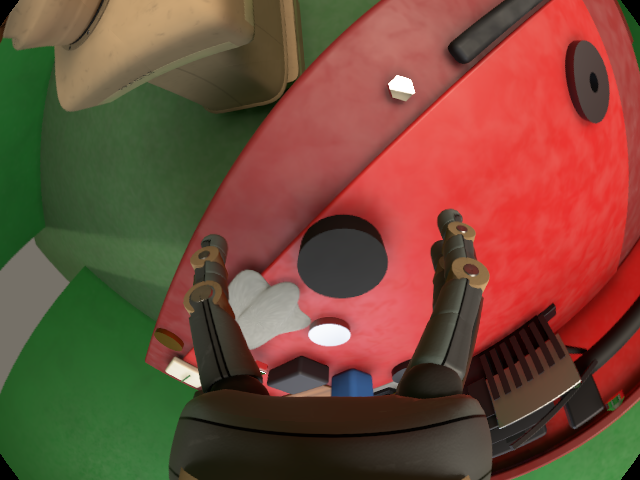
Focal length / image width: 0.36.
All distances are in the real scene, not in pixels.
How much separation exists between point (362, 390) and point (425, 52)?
1.819 ft

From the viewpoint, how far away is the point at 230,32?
6.02 inches

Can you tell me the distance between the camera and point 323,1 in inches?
21.40

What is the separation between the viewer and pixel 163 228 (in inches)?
45.38

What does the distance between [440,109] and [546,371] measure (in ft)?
1.733

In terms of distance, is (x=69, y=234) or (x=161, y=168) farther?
(x=69, y=234)

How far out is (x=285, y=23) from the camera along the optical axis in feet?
1.481

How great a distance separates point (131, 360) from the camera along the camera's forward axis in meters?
1.348

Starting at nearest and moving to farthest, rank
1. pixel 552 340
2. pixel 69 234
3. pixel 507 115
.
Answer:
pixel 507 115
pixel 552 340
pixel 69 234

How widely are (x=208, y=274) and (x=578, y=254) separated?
1.978 feet

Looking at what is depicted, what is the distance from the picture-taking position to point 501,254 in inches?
10.54

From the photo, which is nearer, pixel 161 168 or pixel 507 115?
pixel 507 115

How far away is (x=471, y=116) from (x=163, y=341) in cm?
73.3

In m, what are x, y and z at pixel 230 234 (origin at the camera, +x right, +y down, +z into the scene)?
(-0.115, -0.007, 0.283)

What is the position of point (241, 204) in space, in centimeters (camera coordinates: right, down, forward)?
(-9.2, -4.2, 25.9)

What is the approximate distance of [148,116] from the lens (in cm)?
79.2

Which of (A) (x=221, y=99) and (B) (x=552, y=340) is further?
(A) (x=221, y=99)

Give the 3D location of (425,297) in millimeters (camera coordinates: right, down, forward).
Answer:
(159, 87, 317)

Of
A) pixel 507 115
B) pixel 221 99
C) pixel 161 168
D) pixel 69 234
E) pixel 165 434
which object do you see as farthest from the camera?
pixel 69 234

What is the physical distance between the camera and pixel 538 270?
28.4cm

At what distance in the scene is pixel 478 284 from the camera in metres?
0.061

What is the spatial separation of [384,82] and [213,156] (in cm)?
94.7

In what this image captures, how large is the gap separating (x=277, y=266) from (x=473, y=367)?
0.535m
